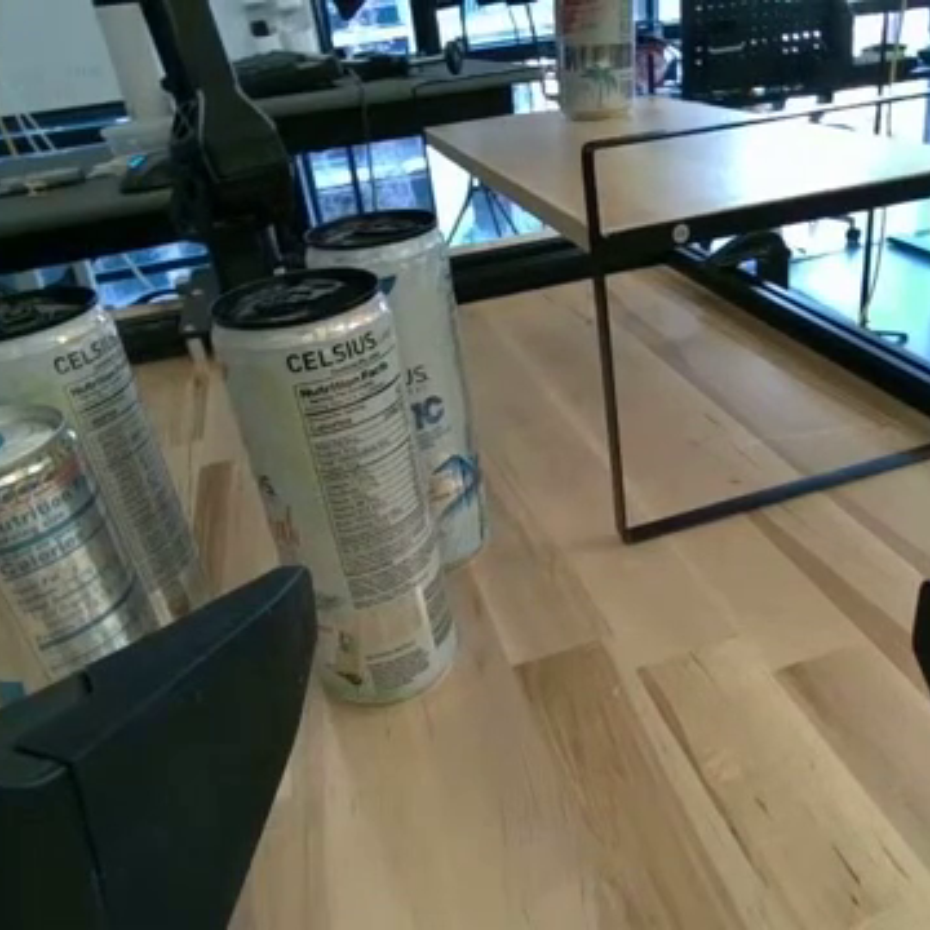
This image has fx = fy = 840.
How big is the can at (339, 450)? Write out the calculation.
True size ≈ 16.0 cm
Edges: (285, 275), (415, 692)
Size in pixels = √((415 - 285)² + (692 - 275)²) = 437 px
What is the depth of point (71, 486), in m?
0.25
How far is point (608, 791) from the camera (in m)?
0.28
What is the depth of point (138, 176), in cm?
107.8
